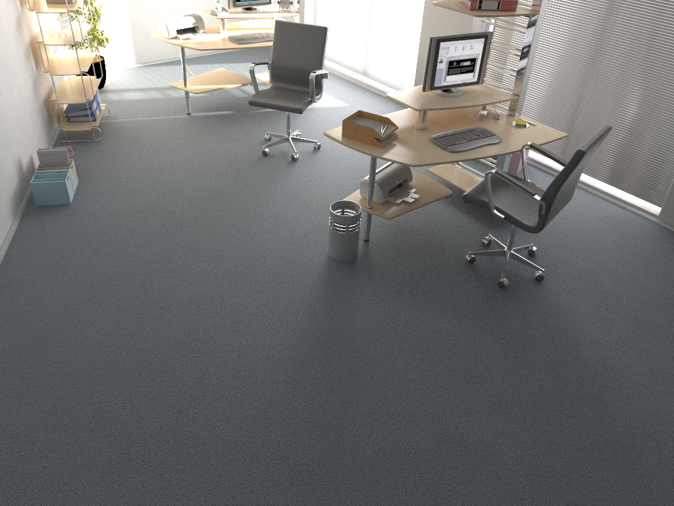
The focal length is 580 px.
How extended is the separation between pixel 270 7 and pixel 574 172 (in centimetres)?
408

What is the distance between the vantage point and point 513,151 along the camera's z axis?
3.86m

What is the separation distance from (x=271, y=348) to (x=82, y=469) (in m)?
1.11

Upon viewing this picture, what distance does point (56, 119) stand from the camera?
5279 millimetres

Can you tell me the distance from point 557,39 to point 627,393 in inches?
122

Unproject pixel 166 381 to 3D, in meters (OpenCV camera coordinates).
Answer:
(-0.89, 0.67, 3.04)

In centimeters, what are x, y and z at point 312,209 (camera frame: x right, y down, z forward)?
(-19, -34, 455)

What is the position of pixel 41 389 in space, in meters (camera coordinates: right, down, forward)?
(-1.50, 0.69, 2.96)

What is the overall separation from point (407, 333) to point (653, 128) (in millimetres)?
2699

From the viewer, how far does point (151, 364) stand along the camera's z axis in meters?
3.14

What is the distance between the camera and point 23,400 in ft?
9.52

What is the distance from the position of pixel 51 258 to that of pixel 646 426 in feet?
12.1

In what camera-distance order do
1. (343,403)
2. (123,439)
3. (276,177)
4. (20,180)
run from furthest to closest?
1. (276,177)
2. (20,180)
3. (343,403)
4. (123,439)

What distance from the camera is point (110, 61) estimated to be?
6909mm

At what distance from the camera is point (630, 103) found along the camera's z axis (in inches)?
180

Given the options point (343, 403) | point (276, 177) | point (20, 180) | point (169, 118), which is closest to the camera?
point (343, 403)

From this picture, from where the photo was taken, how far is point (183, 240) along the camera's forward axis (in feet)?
13.5

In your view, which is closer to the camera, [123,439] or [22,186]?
[123,439]

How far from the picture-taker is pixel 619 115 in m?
4.68

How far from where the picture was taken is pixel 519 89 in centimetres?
425

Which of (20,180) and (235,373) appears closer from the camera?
(235,373)

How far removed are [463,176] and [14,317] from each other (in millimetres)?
3409

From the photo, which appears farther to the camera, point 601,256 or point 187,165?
point 187,165
